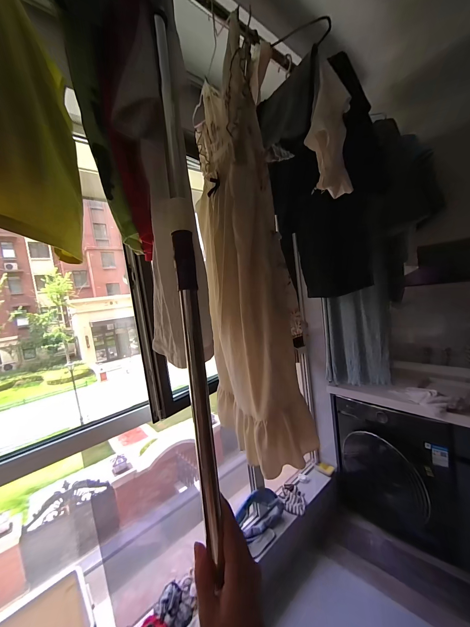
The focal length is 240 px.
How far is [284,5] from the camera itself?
98.5 cm

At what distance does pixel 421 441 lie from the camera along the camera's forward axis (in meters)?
1.300

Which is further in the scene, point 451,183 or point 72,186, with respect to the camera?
point 451,183

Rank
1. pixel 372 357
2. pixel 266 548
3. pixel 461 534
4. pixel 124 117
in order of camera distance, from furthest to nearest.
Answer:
pixel 266 548 → pixel 461 534 → pixel 372 357 → pixel 124 117

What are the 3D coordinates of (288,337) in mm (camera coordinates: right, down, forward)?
(130, 58, 586)

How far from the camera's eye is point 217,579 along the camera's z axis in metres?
0.261

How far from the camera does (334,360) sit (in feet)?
3.755

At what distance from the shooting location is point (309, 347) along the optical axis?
1776 millimetres

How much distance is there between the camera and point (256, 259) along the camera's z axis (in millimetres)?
551

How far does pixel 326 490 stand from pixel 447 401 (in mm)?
947

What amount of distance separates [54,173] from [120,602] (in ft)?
5.620

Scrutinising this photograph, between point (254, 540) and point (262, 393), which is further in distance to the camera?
point (254, 540)

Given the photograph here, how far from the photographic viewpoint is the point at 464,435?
1164mm

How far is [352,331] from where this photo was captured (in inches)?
41.99

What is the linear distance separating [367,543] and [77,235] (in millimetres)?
2039

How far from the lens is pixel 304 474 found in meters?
1.738

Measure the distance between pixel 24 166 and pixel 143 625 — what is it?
166.8 cm

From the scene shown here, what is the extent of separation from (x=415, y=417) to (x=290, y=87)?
60.70 inches

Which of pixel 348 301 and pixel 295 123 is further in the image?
pixel 348 301

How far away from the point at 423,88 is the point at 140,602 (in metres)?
2.672

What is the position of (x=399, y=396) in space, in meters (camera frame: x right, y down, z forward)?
(0.934, 0.473, 1.384)

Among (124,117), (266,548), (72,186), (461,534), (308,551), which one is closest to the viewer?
(124,117)

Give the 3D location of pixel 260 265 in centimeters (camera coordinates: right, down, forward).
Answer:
(5.9, -10.8, 55.2)
